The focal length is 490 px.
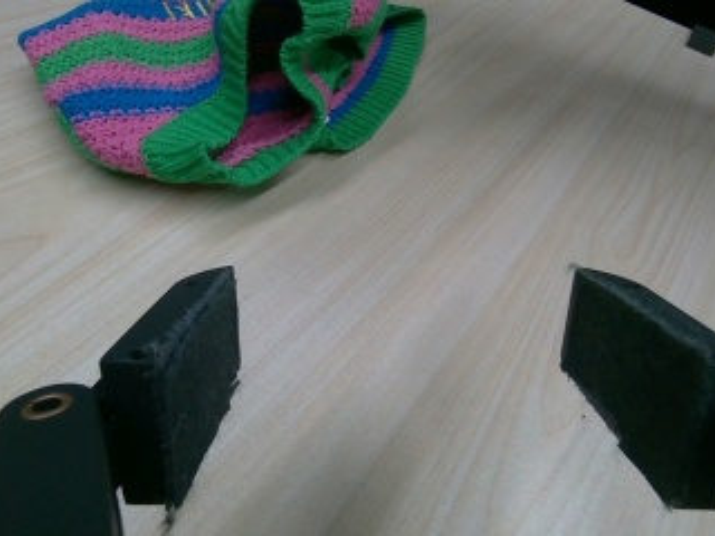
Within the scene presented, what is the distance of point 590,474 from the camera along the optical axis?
14.4 cm

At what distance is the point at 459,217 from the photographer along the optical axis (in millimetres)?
203

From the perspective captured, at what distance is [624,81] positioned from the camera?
306 millimetres

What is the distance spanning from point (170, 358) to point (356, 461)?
0.08m

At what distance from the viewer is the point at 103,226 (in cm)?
17.0

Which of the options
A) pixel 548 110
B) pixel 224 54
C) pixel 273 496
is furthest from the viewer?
pixel 548 110

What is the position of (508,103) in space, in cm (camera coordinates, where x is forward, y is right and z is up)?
(26.6, 8.3, 9.0)

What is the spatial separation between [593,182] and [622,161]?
31 millimetres

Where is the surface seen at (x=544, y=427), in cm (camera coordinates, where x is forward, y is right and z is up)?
(15.1, 5.8, -5.0)

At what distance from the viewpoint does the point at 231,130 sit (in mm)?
190

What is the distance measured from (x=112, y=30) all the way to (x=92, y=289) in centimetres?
11.7

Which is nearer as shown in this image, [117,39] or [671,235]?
[117,39]

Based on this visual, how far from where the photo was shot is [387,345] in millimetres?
161

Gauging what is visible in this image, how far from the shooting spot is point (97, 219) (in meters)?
0.17

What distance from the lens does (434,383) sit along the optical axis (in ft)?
0.51

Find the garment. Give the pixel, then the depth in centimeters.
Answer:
[222,90], 19.5 centimeters

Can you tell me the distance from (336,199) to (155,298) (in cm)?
8.0
